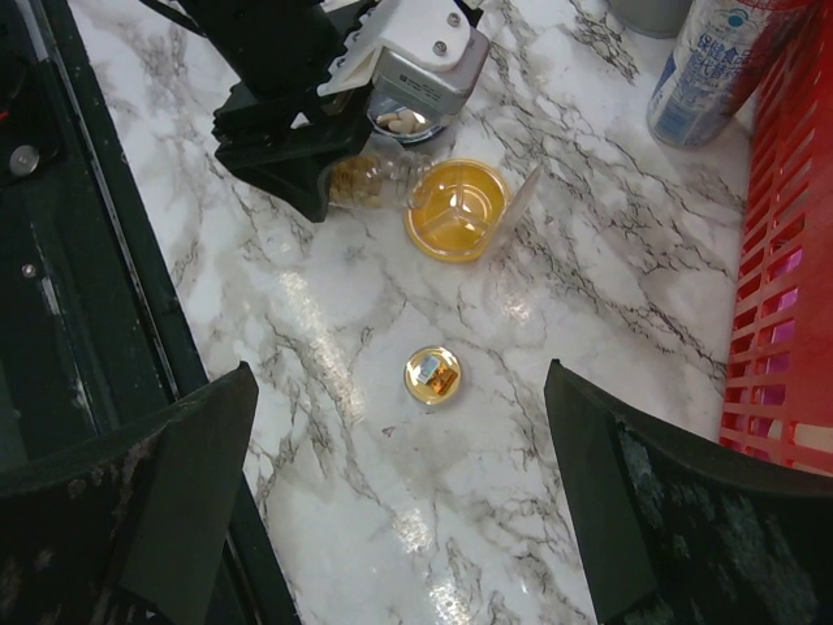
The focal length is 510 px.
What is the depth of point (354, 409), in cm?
35.7
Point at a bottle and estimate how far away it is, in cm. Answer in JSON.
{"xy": [730, 42], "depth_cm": 25.2}
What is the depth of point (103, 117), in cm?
44.7
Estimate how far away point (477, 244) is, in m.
0.353
